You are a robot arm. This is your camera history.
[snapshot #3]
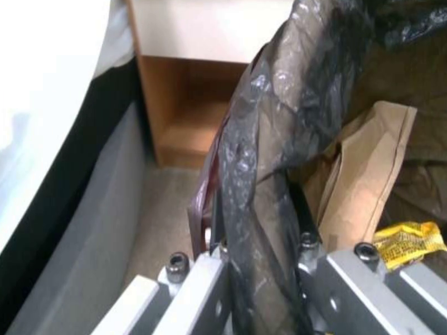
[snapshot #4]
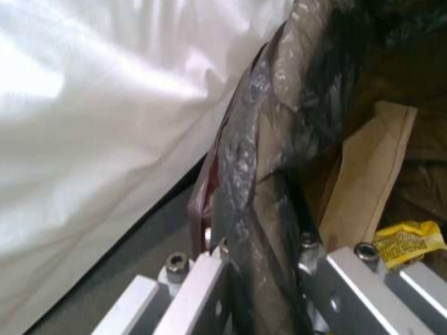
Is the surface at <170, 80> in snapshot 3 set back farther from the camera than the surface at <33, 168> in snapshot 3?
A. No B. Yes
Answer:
B
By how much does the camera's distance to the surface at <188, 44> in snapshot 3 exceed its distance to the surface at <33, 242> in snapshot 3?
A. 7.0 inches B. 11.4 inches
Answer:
A
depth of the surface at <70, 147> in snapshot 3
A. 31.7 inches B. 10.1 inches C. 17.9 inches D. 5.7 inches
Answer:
C
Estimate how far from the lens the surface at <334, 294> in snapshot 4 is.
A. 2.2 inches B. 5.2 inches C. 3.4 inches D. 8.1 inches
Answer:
C
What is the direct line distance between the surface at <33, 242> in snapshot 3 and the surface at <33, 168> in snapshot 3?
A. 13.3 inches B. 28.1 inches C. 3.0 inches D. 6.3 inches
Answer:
D
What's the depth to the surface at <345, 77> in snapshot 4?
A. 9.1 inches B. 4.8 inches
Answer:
B
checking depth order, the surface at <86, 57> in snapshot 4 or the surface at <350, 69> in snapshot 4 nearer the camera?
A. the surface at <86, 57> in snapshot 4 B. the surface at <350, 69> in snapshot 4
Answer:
B
